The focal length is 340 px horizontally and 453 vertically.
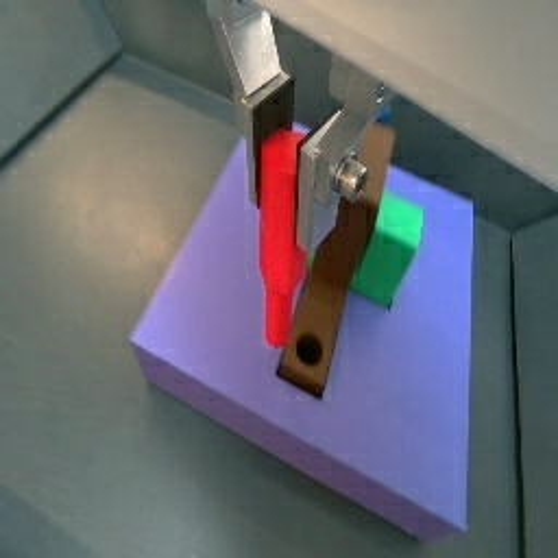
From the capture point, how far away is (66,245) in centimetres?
32.3

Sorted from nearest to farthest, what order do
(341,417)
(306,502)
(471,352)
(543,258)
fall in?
(341,417), (306,502), (471,352), (543,258)

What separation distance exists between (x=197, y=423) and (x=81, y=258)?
166 mm

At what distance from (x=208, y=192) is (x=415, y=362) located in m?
0.245

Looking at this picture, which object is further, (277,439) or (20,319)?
(20,319)

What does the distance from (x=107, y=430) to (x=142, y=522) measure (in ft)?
0.189

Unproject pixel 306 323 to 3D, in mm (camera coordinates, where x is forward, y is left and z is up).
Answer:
(241, -24, -24)

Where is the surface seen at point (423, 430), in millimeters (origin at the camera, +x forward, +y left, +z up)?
(226, -101, -76)

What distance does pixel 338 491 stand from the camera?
0.247m

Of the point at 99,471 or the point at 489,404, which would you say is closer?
the point at 99,471

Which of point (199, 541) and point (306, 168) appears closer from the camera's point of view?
point (306, 168)

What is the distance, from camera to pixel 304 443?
0.218 meters

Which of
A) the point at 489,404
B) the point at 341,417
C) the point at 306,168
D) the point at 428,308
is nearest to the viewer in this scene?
the point at 306,168

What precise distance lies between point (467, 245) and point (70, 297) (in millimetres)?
358

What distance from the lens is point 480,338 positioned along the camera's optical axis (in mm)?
330

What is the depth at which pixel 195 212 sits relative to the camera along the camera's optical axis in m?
0.359

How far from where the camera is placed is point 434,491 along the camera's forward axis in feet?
0.686

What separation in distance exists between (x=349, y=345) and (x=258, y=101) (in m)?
0.159

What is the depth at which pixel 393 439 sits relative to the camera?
0.221 meters

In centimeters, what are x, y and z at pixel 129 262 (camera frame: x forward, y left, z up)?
(32.2, 13.6, 1.1)

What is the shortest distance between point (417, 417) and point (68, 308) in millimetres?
288

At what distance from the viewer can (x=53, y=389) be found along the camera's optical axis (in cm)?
26.3

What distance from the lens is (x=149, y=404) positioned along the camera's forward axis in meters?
0.267
